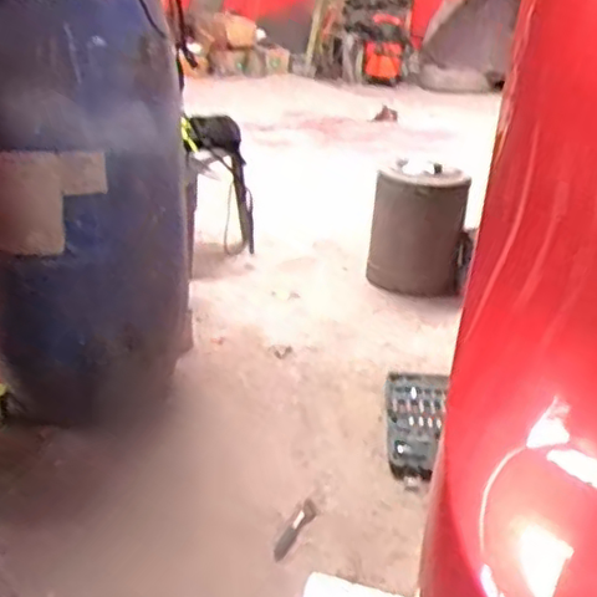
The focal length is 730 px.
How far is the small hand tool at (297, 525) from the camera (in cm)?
137.8
